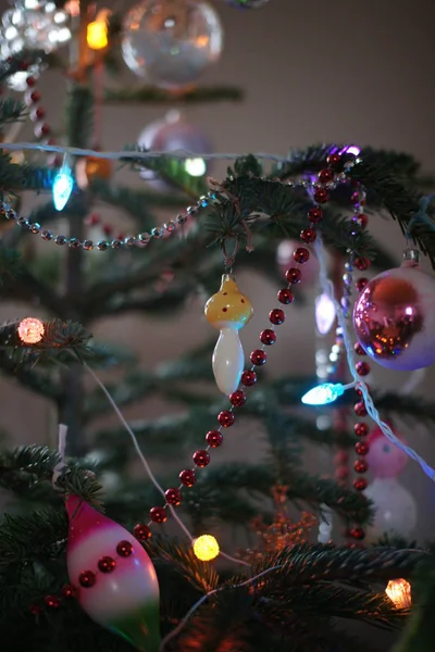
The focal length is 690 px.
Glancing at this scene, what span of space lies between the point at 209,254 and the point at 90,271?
1.05ft

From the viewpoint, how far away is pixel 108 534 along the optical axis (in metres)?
0.47

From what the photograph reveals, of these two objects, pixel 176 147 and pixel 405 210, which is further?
pixel 176 147

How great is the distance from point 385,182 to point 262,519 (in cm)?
33

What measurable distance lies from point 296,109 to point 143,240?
1268 millimetres

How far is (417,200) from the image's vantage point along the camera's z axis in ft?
1.74

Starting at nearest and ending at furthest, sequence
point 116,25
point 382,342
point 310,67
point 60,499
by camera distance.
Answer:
point 382,342, point 60,499, point 116,25, point 310,67

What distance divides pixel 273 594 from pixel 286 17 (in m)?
1.57

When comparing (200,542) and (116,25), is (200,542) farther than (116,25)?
No

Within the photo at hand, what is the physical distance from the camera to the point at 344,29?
1.63m

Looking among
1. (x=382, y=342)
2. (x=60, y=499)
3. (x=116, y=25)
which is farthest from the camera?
(x=116, y=25)

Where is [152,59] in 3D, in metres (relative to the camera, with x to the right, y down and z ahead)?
(-0.08, -0.32, 0.84)

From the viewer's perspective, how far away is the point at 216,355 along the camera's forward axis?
51 cm

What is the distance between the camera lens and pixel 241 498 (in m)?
0.68

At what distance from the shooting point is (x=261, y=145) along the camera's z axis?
5.69 ft

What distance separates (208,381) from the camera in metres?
1.06

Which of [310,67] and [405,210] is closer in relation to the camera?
[405,210]

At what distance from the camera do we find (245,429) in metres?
1.43

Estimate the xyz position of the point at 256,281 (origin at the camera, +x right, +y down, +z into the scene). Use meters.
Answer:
(0.10, -0.11, 1.76)

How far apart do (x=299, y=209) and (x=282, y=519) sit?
0.85 ft

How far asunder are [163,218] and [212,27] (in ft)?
2.71

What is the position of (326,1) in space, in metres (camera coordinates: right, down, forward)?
(0.26, -0.77, 1.65)

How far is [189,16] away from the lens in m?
0.84
